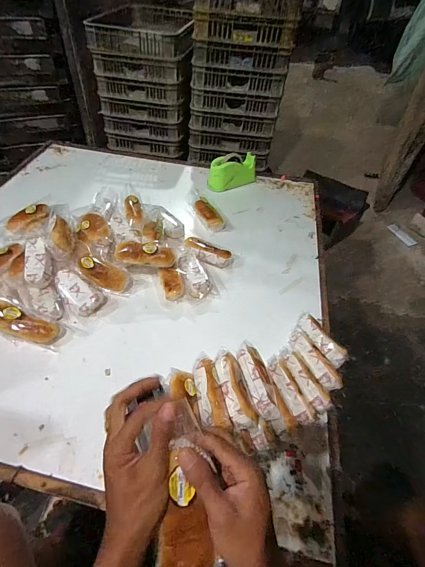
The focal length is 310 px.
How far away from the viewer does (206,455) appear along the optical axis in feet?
1.078

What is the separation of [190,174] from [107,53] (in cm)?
63.8

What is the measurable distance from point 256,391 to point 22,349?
0.546m

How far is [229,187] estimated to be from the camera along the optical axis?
1.177 m

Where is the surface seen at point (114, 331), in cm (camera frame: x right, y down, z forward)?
(-24.3, 11.8, 75.1)

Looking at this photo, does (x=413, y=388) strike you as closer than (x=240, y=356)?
No

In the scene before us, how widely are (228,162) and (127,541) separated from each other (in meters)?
1.094

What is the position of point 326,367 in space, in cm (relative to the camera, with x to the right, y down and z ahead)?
(23.3, 17.4, 65.2)

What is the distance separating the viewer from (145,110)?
55.20 inches

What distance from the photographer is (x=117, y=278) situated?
79.4 centimetres

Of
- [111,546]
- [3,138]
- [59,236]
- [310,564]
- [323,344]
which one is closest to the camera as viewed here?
[111,546]

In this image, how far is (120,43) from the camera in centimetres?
123.1

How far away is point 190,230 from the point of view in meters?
1.029

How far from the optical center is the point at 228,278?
885 mm

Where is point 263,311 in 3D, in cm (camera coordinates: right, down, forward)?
(13.1, 7.2, 81.6)

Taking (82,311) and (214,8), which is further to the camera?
(214,8)

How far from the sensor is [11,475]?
1.800ft

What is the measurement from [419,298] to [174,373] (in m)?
1.144

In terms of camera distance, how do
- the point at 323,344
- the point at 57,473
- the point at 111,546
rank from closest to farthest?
the point at 111,546 < the point at 57,473 < the point at 323,344

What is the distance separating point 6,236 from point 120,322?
48.2 centimetres

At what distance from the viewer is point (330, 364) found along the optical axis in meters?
0.657

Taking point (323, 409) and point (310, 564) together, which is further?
point (323, 409)

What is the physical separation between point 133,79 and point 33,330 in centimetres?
118.1
